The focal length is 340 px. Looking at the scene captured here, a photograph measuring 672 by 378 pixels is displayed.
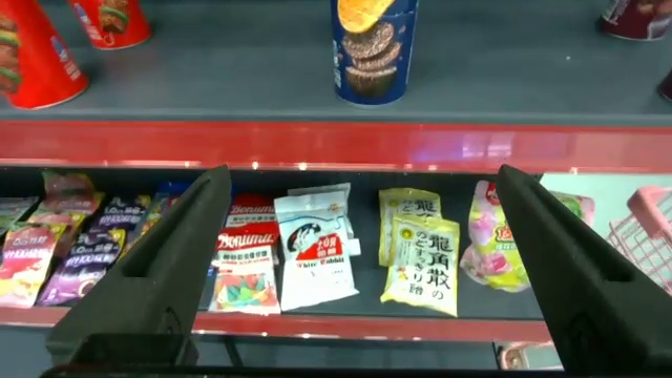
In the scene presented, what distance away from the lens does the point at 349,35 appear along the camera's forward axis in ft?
0.855

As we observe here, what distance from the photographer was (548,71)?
0.339 m

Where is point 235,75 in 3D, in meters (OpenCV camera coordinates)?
(-0.099, -0.119, 0.347)

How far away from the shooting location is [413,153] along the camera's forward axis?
0.296m

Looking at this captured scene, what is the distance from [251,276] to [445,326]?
0.355m

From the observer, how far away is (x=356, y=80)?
28.4cm

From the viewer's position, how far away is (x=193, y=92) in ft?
1.067

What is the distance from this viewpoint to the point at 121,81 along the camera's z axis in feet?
1.140

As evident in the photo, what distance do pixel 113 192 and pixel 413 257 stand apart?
690 mm

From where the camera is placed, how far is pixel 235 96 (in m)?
0.318

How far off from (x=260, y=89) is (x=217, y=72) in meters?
0.063

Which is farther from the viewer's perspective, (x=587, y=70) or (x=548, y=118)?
(x=587, y=70)

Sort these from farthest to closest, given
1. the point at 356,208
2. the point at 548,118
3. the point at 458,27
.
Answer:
1. the point at 356,208
2. the point at 458,27
3. the point at 548,118

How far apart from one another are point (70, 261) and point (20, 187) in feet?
1.004

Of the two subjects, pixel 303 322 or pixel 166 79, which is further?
pixel 303 322

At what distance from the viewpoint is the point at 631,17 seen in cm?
37.9

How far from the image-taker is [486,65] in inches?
13.73

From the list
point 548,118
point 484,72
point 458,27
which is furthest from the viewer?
point 458,27

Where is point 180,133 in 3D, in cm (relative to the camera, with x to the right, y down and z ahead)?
(-13.4, -5.1, 29.9)

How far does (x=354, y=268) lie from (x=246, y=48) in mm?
432

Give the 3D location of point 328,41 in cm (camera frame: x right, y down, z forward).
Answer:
(-0.6, -17.5, 39.7)

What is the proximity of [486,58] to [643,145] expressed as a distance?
0.159m

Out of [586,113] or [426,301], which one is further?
[426,301]
